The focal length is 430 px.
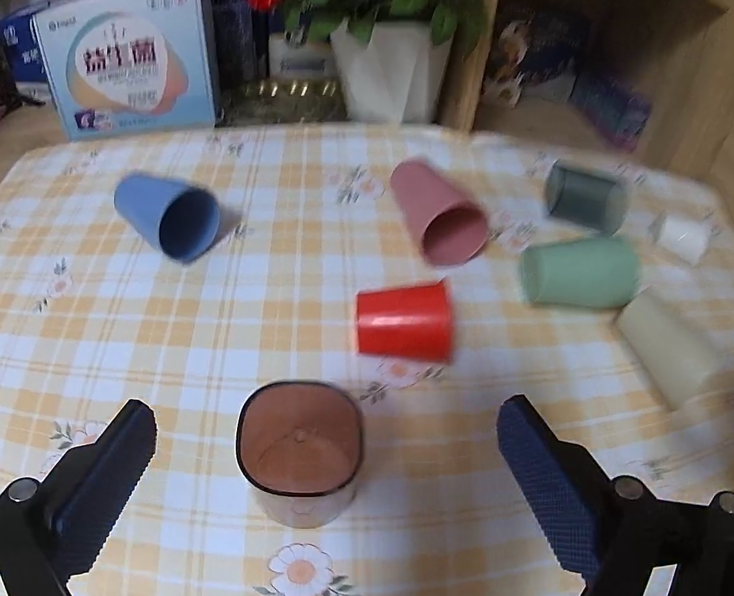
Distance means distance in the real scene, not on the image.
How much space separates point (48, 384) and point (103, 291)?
0.336 ft

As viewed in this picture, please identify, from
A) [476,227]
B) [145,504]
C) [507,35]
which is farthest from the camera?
[507,35]

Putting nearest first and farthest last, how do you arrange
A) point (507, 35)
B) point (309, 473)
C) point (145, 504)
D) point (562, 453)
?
1. point (562, 453)
2. point (309, 473)
3. point (145, 504)
4. point (507, 35)

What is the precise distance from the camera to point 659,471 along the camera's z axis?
272mm

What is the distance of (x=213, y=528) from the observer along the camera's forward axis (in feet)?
0.745

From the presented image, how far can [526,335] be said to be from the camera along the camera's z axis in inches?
13.71

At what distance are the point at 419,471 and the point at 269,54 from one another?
0.701 metres

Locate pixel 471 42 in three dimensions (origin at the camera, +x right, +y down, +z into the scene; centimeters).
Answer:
(11.6, -26.6, 38.1)

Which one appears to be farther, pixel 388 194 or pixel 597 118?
pixel 597 118

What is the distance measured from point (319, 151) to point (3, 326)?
1.323 feet

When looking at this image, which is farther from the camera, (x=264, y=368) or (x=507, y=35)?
(x=507, y=35)

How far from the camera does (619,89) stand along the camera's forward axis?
0.601 meters

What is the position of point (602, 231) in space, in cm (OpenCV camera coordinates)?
(28.4, -7.6, 44.8)

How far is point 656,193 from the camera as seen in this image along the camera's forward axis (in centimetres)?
54.5

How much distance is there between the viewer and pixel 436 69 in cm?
47.8

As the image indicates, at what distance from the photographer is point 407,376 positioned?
31.4 centimetres

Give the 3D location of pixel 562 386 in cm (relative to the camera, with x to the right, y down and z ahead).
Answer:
(16.2, 7.4, 32.0)

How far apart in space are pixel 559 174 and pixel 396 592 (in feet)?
1.382

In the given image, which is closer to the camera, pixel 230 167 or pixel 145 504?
pixel 145 504

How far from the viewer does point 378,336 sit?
29.0cm

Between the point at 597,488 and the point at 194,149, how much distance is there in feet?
1.755

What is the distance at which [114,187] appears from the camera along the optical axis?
0.424 meters

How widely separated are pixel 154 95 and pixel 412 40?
377mm
